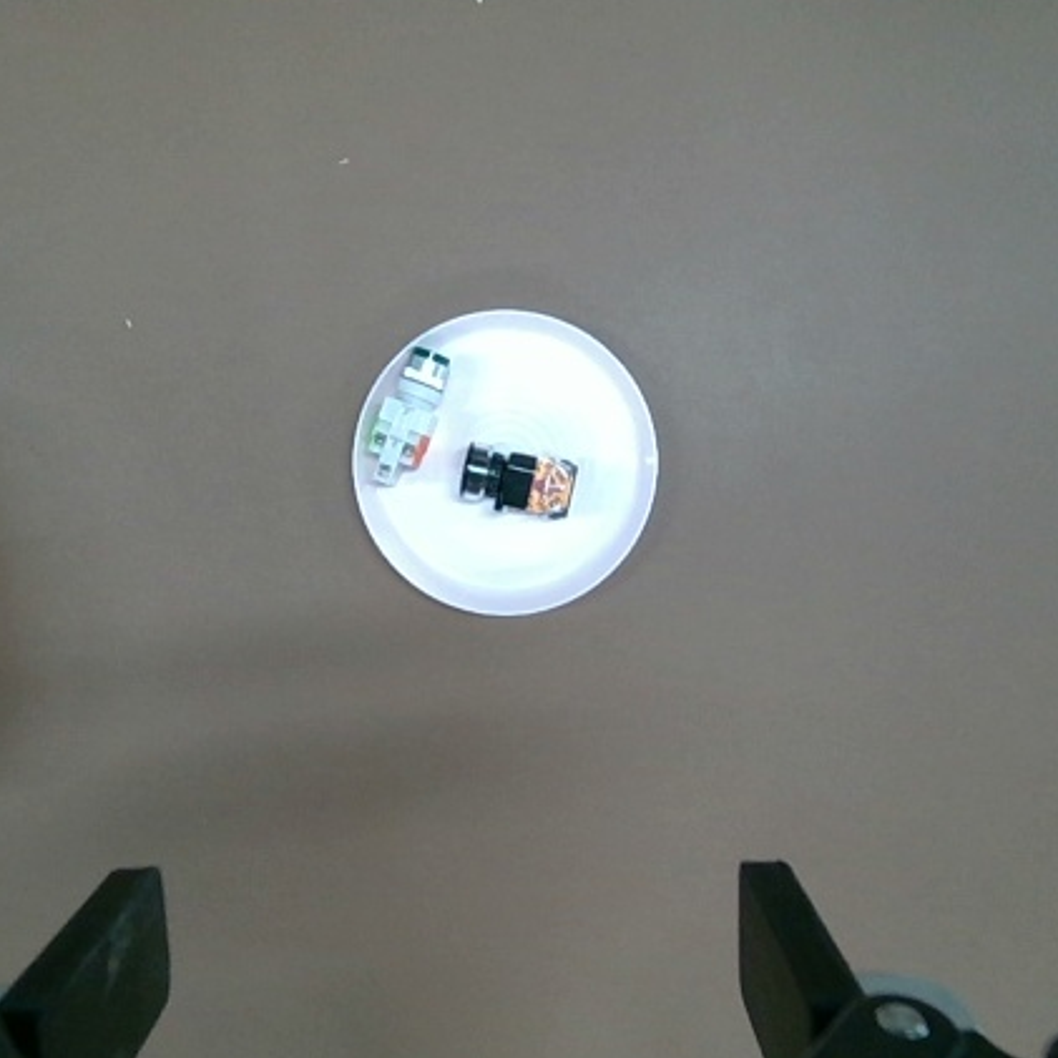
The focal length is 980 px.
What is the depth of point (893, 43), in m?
0.587
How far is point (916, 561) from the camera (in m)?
0.605
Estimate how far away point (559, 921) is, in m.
0.622
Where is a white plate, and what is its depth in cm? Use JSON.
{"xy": [536, 388], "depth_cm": 60.2}
